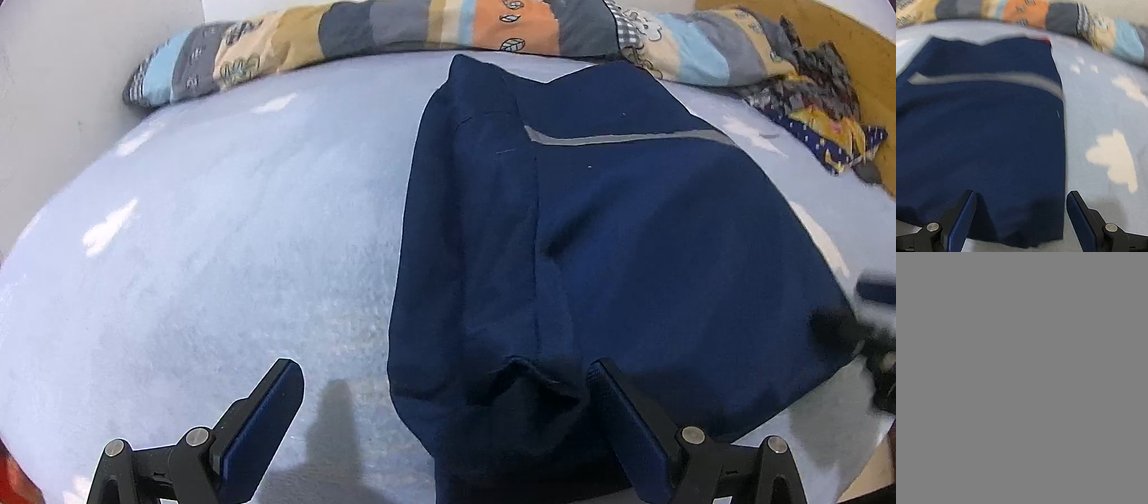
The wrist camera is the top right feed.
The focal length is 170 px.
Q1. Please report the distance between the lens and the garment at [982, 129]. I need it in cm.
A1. 16.9 cm

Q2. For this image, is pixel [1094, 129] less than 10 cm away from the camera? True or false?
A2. false

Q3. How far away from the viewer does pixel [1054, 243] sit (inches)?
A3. 5.5 in

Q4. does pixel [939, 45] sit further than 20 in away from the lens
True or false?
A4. false

